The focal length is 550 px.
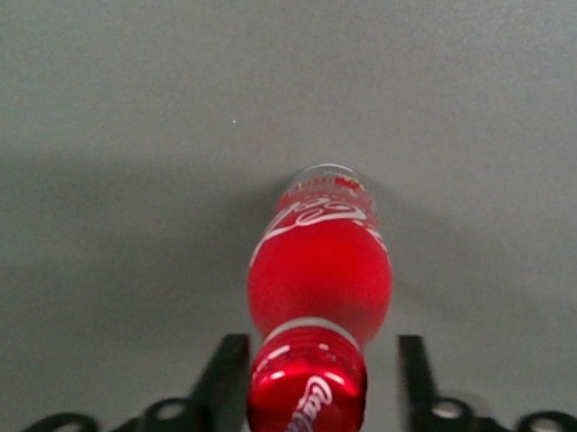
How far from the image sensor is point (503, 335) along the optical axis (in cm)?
31.3

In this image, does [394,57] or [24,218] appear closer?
[394,57]

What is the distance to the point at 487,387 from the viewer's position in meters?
0.321

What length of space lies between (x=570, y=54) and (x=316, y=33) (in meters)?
0.137

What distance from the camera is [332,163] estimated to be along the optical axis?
0.295 m

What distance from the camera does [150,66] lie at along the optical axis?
11.40 inches

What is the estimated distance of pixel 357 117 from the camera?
289 mm

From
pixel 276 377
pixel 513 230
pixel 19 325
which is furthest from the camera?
pixel 19 325

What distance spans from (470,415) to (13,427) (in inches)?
12.45

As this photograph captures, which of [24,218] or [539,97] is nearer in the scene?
[539,97]

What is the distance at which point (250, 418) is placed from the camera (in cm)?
13.6

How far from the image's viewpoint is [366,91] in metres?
0.285

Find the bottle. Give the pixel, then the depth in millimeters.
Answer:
(317, 302), 164 millimeters

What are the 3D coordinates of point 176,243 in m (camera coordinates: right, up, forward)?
(-0.060, -0.014, 0.311)

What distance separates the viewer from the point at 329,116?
290 mm

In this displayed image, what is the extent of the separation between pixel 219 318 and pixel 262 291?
144mm

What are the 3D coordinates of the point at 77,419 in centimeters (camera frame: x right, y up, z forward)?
(-4.1, -4.0, 11.5)

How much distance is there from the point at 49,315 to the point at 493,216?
0.253m
